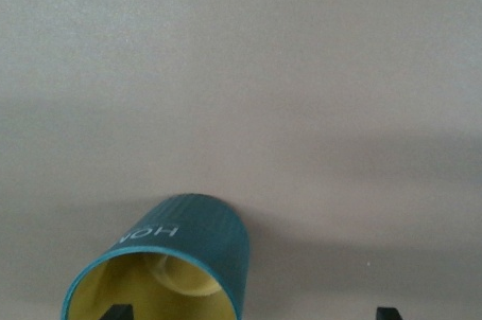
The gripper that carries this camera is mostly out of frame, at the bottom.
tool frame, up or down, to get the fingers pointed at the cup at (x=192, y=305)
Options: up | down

down

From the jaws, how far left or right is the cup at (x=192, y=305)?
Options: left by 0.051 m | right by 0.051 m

left by 0.051 m

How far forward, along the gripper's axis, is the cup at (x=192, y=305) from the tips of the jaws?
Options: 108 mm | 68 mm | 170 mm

108 mm

